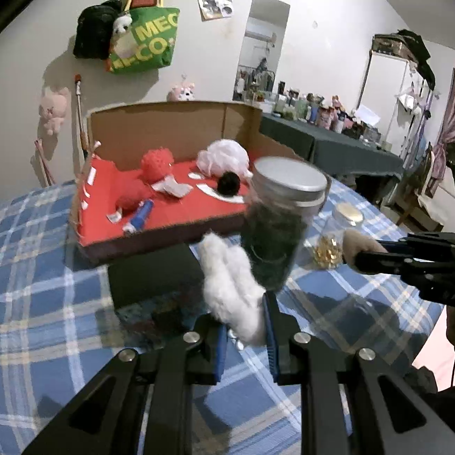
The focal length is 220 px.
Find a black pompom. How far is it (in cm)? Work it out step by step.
Location: (228, 182)
Edges: (217, 183), (240, 185)
Size in the image = √((240 − 217)² + (185 − 183)²) = 23 px
True size ≈ 3.8 cm
Depth = focal length × true size ÷ size in the image = 220 × 3.8 ÷ 23 = 36.3 cm
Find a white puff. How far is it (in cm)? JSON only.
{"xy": [224, 158], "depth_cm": 37.0}
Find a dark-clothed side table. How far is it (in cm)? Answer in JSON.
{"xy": [333, 147], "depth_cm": 90.8}
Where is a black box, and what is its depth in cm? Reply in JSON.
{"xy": [154, 277], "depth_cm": 13.4}
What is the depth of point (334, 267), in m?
0.263
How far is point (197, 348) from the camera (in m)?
0.076
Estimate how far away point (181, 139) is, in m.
0.400
